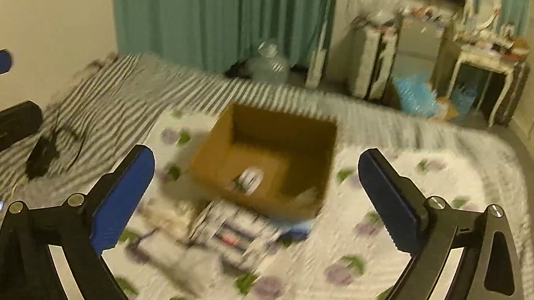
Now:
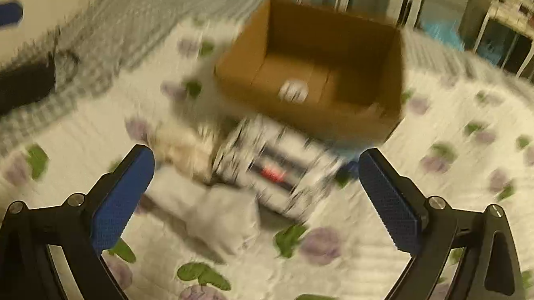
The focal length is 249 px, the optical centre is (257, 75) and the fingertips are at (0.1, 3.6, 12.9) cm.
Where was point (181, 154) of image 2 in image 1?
[168, 223]
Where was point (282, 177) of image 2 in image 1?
[237, 243]
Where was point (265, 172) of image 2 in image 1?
[225, 239]
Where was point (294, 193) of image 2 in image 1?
[245, 253]
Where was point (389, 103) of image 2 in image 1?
[321, 188]
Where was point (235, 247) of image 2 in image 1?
[206, 286]
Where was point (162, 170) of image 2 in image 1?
[154, 235]
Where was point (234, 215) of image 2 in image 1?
[204, 266]
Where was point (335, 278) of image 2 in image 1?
out of view
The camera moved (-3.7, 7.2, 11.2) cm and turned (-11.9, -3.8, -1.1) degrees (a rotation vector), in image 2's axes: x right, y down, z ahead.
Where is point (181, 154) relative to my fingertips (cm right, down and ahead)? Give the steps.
In image 1: (168, 223)
Lens distortion: too large to triangulate
Depth ≈ 24.4 cm
Right of the camera ≈ -8.0 cm
Down from the camera ≈ 8.3 cm
Offset = (right, down, depth) - fingertips = (-8.0, 8.3, 24.4) - (0.1, 3.6, 12.9) = (-8.1, 4.7, 11.5) cm
Would the fingertips close on that exact spot? no
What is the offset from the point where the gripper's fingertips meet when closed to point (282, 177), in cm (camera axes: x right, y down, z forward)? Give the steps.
In image 1: (237, 243)
Lens distortion: too large to triangulate
Depth ≈ 22.8 cm
Right of the camera ≈ 2.4 cm
Down from the camera ≈ 10.0 cm
Offset = (right, down, depth) - fingertips = (2.4, 10.0, 22.8) - (0.1, 3.6, 12.9) = (2.3, 6.4, 9.9) cm
Would the fingertips close on that exact spot? no
